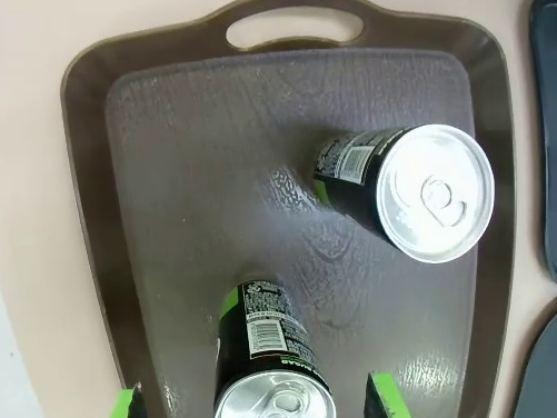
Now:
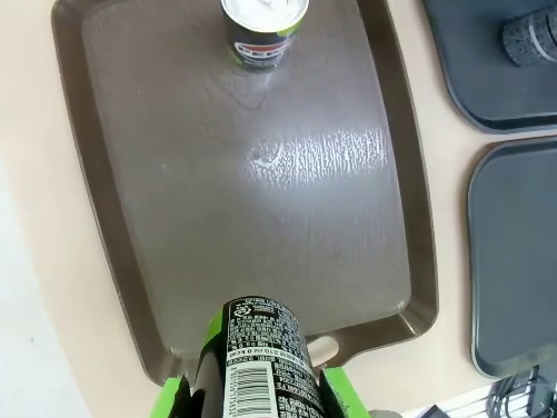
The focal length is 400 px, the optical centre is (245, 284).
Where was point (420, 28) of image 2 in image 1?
[530, 162]
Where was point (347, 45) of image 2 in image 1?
hidden
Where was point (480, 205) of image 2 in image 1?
[538, 355]
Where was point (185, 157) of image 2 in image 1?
hidden
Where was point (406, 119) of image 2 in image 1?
[498, 282]
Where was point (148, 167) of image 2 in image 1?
[190, 315]
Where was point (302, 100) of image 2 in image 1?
[391, 250]
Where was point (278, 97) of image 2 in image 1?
[364, 244]
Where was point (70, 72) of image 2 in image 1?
[89, 183]
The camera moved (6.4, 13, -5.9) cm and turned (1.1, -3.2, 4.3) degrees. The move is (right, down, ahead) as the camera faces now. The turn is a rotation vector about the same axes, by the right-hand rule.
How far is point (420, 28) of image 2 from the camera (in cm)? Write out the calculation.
In image 1: (530, 162)
Lens distortion: too large to triangulate
Depth ~ 29.5 cm
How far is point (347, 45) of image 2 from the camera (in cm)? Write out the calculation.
In image 1: hidden, so can't triangulate
Depth ~ 30.0 cm
